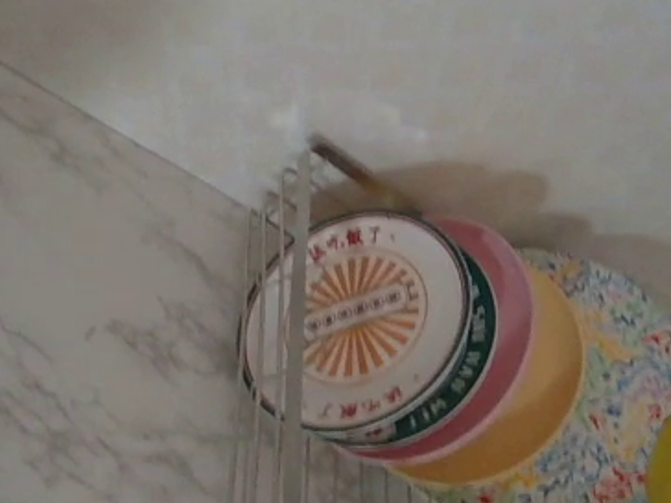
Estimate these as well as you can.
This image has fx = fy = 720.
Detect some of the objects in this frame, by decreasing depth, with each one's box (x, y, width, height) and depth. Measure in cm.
- pink bowl: [345, 216, 190, 250]; 52.9 cm
- yellow bowl: [394, 267, 192, 219]; 52.4 cm

